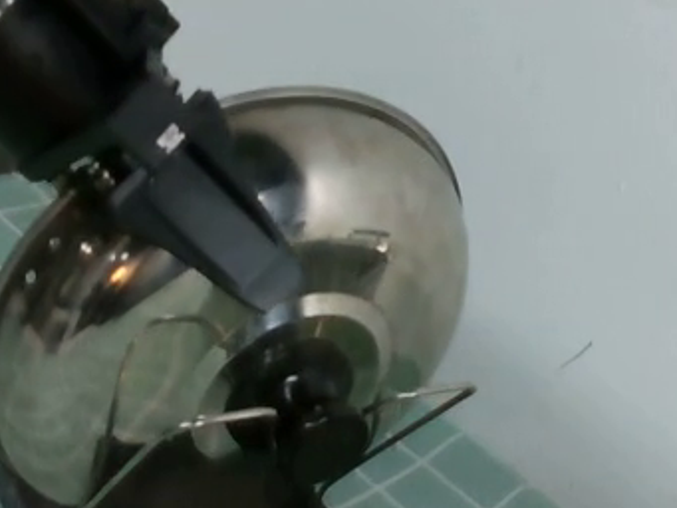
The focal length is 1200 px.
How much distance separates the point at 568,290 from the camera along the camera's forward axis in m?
0.64

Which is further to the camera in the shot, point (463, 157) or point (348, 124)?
point (463, 157)

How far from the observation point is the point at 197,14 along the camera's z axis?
0.78 metres

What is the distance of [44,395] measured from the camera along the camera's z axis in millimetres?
434

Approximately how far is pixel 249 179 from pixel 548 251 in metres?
0.28

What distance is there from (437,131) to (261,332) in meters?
0.27

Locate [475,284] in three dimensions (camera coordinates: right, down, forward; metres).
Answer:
(0.077, 0.017, 0.676)

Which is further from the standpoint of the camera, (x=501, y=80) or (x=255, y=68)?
(x=255, y=68)

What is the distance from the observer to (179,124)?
0.37 meters

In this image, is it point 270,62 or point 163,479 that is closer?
point 163,479

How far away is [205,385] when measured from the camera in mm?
440

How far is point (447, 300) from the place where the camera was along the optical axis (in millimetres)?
483

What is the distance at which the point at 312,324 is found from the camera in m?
0.43

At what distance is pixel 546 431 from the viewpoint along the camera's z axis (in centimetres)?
66.8

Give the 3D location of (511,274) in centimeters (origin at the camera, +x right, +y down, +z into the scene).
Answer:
(9.5, 1.1, 65.9)

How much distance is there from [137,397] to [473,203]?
281mm

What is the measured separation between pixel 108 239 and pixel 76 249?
0.039 ft

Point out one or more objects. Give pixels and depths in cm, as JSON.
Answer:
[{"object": "knob", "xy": [310, 419], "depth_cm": 43.2}]
